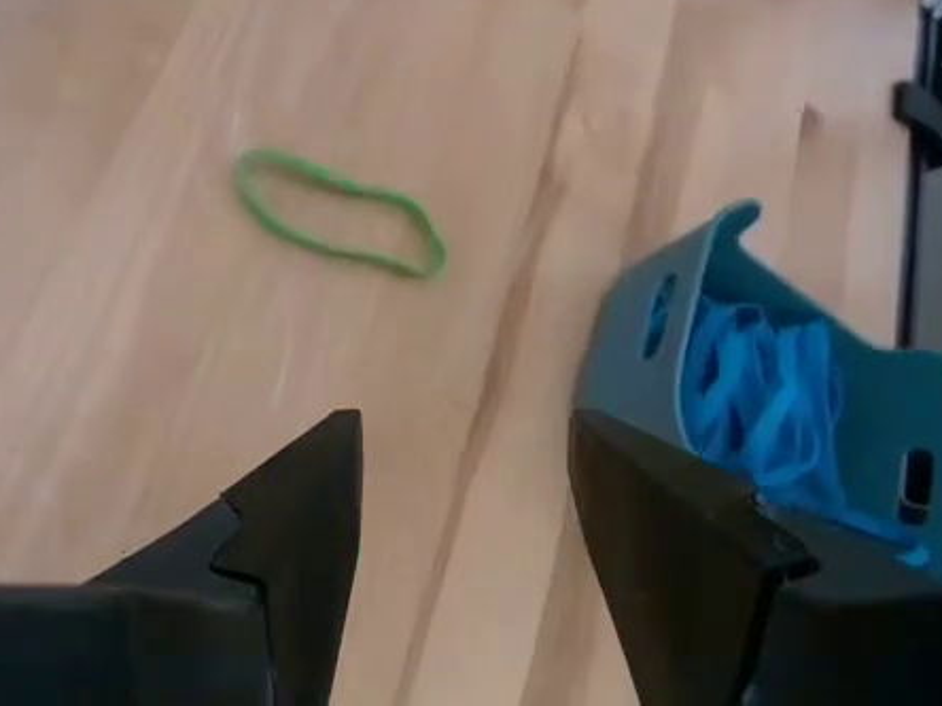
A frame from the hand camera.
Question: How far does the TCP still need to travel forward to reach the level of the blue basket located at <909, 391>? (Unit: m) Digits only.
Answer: 0.164

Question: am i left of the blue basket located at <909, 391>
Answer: yep

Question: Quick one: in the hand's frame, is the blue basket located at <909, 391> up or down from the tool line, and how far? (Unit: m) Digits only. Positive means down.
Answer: 0.065

